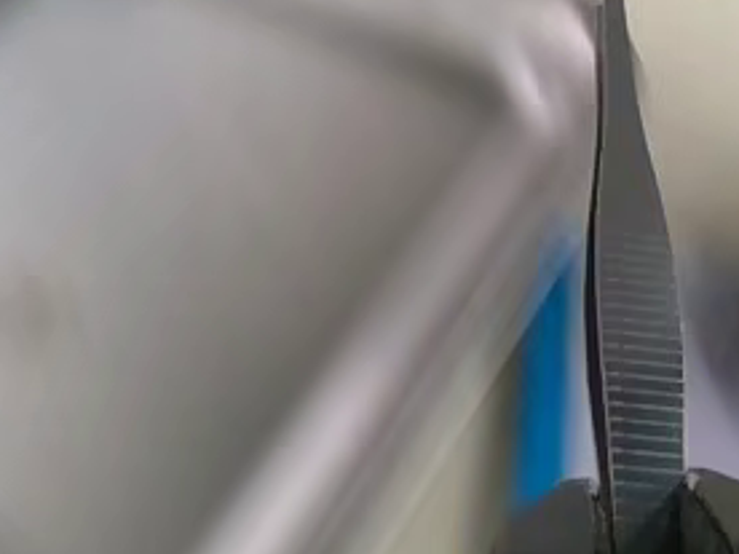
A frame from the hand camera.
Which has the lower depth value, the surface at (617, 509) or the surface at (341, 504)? The surface at (617, 509)
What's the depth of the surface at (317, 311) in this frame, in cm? Roughly 23.6 cm
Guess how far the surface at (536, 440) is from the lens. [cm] Roughly 21.3 cm
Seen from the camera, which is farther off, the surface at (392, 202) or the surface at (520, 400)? The surface at (392, 202)
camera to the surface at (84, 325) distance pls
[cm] Roughly 23.9 cm
